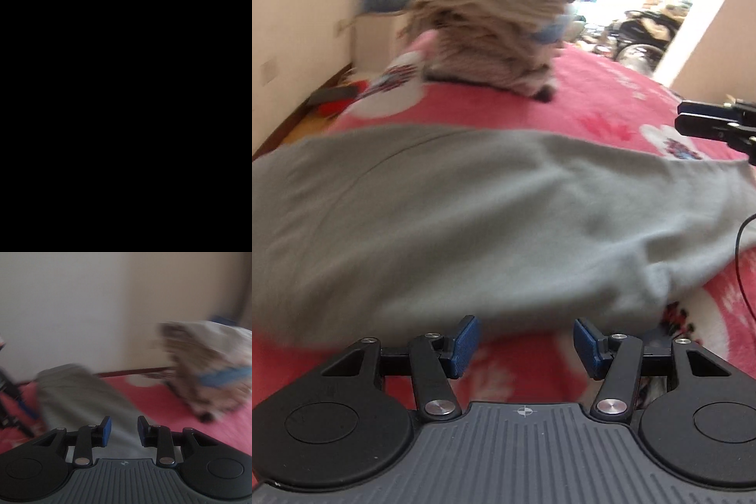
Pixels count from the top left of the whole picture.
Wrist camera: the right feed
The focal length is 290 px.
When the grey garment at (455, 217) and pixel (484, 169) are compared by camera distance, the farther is pixel (484, 169).
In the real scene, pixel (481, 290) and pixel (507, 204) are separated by 8 centimetres, point to point.
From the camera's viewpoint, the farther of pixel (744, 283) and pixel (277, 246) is pixel (744, 283).
